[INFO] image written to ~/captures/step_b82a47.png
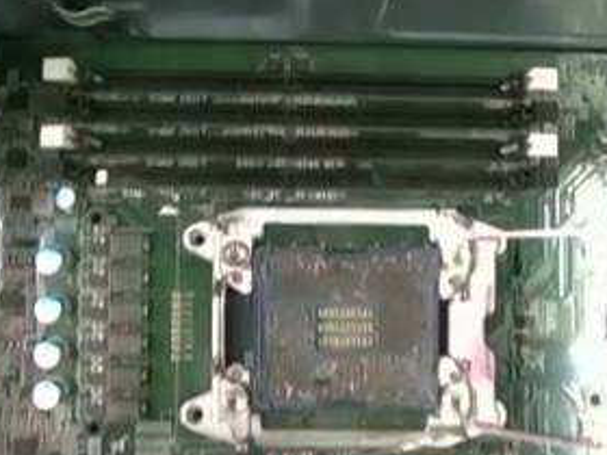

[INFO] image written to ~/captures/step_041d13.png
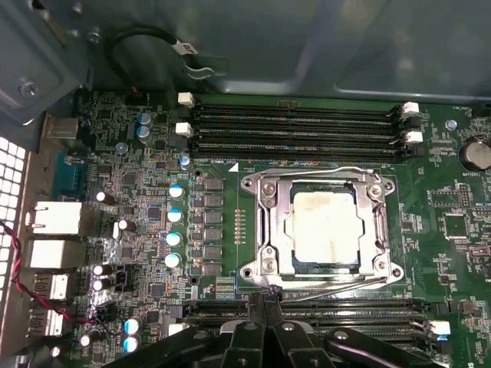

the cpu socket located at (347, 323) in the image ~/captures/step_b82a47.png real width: 85 millimetres.
